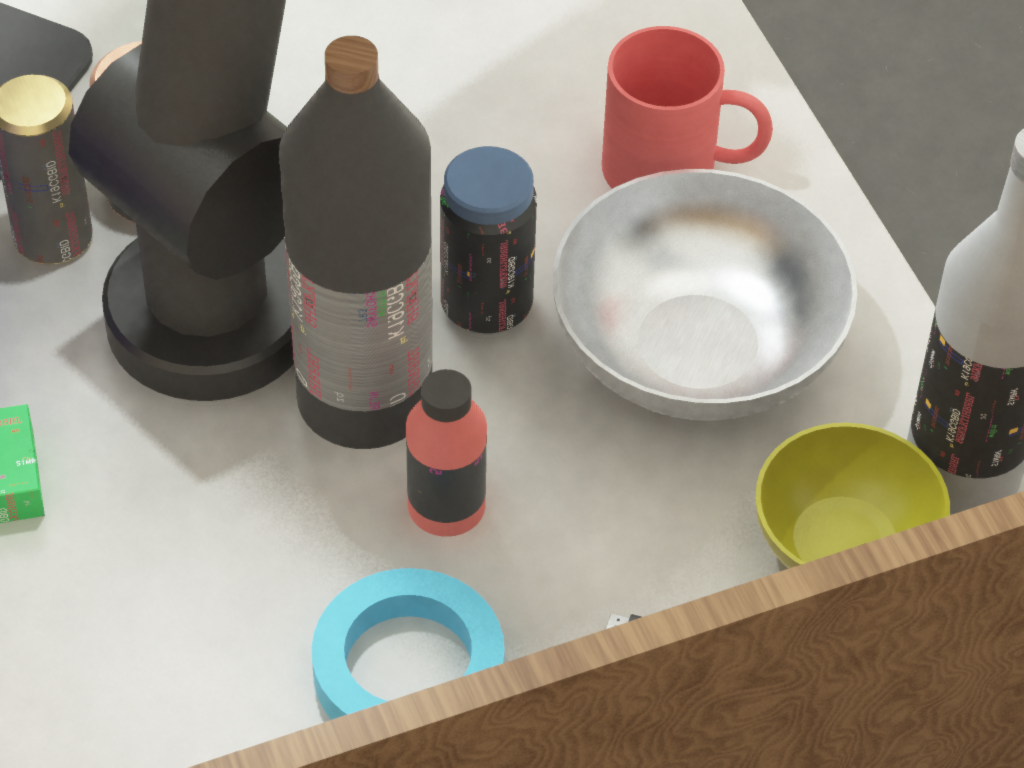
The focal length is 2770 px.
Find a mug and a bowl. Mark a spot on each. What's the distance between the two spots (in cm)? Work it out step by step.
Mug: at (670, 81), depth ≈ 190.1 cm
Bowl: at (703, 293), depth ≈ 184.2 cm
Offset across the image ≈ 14.8 cm
Depth offset = 190.1 - 184.2 = 5.9 cm
Straight-line distance = √(offset across the image² + depth offset²) = √(14.8² + 5.9²) = 15.9 cm
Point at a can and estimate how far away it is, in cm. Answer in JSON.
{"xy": [42, 171], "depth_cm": 177.6}
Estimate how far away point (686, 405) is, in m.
1.716
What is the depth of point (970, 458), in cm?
169.4
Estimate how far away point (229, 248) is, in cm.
168.3
